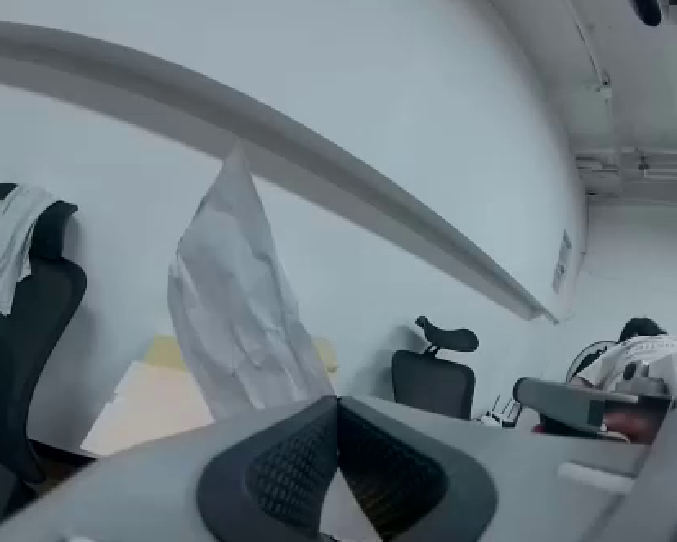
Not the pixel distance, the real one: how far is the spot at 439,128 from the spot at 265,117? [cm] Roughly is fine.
70
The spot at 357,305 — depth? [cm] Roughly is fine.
106
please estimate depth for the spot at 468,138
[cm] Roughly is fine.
102
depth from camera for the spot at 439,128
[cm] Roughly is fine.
92
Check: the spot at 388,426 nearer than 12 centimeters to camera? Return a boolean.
True
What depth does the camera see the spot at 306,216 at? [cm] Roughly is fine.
89
